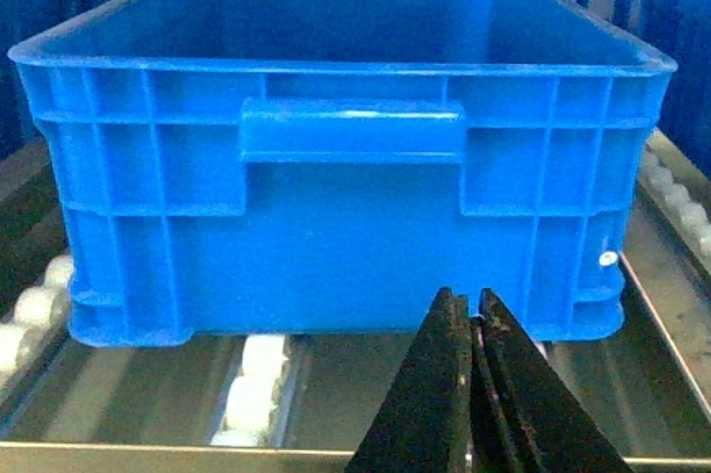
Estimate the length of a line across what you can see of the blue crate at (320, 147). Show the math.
Actual size: about 29.1 cm
Edges: (51, 152), (642, 143)
Apparent size = sqrt((642 - 51)^2 + (152 - 143)^2) = 591 px
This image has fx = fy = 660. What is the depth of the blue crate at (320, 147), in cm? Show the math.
Depth = focal length * actual size / apparent size = 660 * 29.1 / 591 = 32.5 cm
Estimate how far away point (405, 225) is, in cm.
33.9
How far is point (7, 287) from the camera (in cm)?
43.5
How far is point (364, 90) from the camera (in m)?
0.303
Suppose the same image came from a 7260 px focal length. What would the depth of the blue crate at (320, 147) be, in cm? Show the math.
Depth = focal length * actual size / apparent size = 7260 * 29.1 / 591 = 357.5 cm
